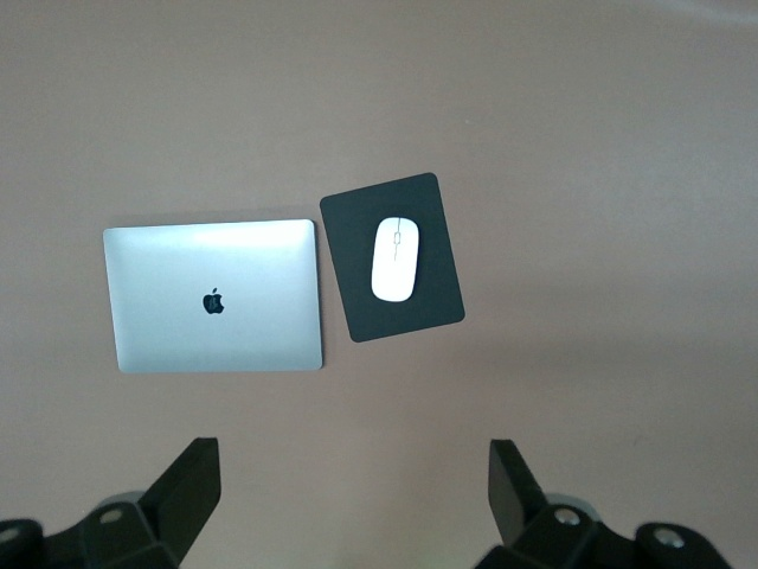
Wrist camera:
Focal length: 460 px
### How wide should I open the fingers to get around the white mouse at (396, 245)? A rough figure will do.
Roughly 6 centimetres.

### What is the length of the white mouse at (396, 245) at its widest or tallest, whichever is longer? A rough figure will do.
Roughly 11 centimetres.

### How far is the white mouse at (396, 245) from where the picture was taken? A rough figure will do.
Roughly 61 centimetres.

